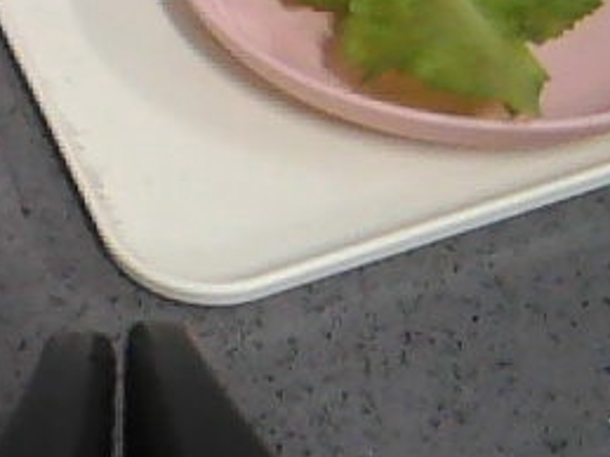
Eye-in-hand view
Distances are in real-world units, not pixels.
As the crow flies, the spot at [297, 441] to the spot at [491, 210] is 0.090m.
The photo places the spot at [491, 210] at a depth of 0.345m.
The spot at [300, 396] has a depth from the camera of 0.310m.
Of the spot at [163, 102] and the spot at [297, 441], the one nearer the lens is the spot at [297, 441].
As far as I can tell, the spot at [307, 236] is 0.339m from the camera.
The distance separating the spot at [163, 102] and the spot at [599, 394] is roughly 0.150m.
